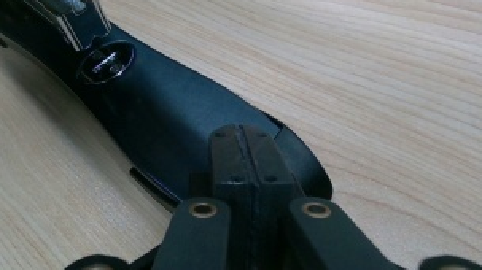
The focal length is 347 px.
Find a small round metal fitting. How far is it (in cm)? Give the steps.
Location: (104, 62)
Opposite edges: (80, 76), (134, 49)
Size in pixels = √((134 - 80)² + (76 - 49)²) = 60 px
Real size ≈ 2.7 cm
Distance = focal length · real size / size in pixels = 347 · 2.7 / 60 = 15.6 cm
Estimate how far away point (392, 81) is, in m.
0.14
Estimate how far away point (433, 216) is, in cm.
11.2
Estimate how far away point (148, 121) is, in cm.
13.6
